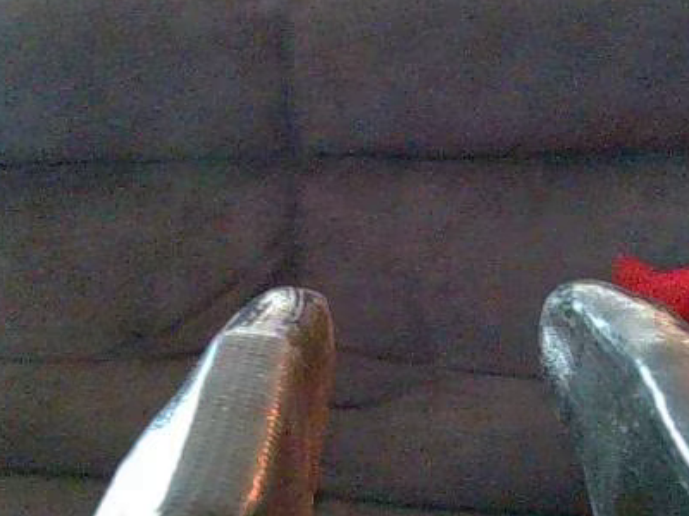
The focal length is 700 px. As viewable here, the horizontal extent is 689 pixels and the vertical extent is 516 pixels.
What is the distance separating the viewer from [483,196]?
528 mm

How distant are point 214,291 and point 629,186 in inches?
13.51

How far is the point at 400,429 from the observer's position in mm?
563

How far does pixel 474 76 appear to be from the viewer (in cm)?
50.8

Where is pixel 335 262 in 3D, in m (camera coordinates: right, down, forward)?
(-0.007, 0.003, 0.571)

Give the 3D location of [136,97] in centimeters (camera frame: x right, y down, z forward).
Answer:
(-16.9, -13.2, 58.8)

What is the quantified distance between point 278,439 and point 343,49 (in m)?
0.501

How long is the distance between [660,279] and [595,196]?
0.249 feet

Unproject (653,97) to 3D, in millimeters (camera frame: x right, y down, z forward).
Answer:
(218, -114, 478)

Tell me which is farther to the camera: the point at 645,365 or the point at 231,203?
the point at 231,203

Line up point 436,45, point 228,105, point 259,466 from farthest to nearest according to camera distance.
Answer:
point 228,105
point 436,45
point 259,466

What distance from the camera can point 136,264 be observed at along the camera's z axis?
61.2cm

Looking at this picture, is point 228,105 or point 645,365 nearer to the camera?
point 645,365

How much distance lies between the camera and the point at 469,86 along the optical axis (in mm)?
511

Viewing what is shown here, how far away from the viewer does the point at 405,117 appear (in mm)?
533

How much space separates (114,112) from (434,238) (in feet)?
0.940

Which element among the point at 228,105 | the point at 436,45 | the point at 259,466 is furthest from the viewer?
the point at 228,105

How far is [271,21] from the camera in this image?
1.802 feet

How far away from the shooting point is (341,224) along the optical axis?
56.7cm

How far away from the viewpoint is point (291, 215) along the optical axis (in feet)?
1.909

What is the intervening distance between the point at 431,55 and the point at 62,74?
1.005 feet

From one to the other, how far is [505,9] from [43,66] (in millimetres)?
377

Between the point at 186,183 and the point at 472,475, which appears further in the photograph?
the point at 186,183
